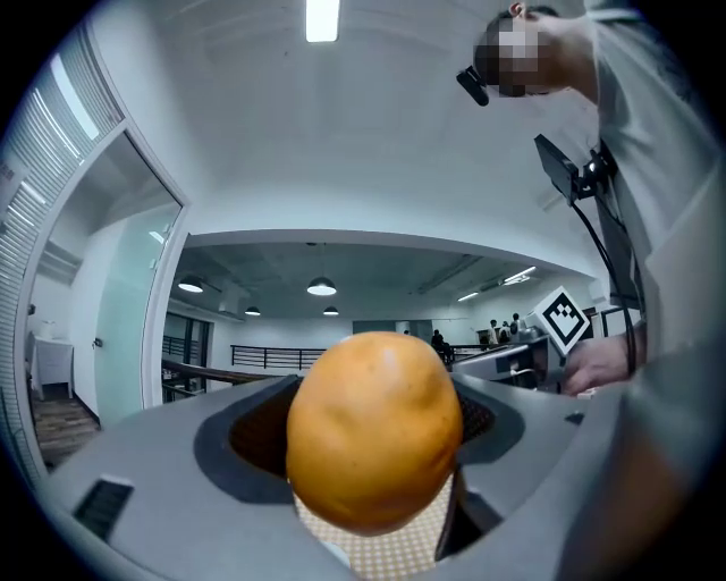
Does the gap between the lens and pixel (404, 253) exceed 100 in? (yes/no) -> yes
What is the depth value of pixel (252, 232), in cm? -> 130.0 cm
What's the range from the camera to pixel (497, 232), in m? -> 1.626 m
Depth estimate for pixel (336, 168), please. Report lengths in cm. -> 157.9 cm
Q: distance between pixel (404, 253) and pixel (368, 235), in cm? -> 323.8 cm
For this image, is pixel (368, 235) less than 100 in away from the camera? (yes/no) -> yes
